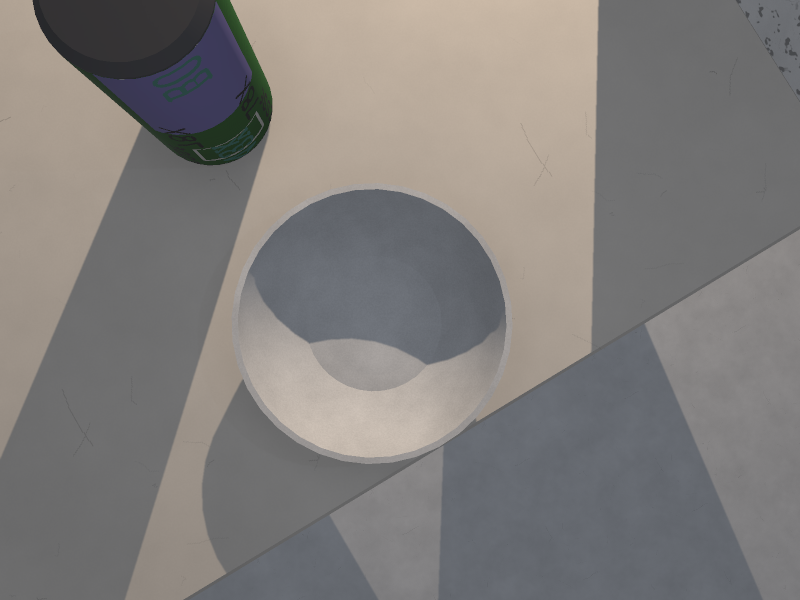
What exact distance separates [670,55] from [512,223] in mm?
132

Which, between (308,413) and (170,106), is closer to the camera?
(170,106)

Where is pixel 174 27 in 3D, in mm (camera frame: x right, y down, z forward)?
(-80, -97, 220)

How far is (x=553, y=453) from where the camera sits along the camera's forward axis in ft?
3.69

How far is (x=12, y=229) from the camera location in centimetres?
33.6

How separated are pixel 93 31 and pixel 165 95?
3.2 cm

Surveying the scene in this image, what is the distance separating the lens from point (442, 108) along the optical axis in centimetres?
34.5

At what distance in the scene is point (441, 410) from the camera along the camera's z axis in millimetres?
314

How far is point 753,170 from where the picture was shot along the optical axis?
0.35 meters

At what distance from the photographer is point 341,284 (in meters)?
0.33

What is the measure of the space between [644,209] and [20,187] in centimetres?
34.3

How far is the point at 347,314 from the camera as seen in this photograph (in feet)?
1.09

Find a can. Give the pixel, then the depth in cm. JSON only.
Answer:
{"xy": [169, 69], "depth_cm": 22.5}

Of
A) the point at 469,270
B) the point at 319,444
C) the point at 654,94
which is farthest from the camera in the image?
the point at 654,94

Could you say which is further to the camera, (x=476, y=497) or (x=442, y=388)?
(x=476, y=497)

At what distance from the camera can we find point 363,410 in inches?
12.72

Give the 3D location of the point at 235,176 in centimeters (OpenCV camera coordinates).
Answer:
(-9.0, -6.8, 34.0)

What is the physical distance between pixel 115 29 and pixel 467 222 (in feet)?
0.55
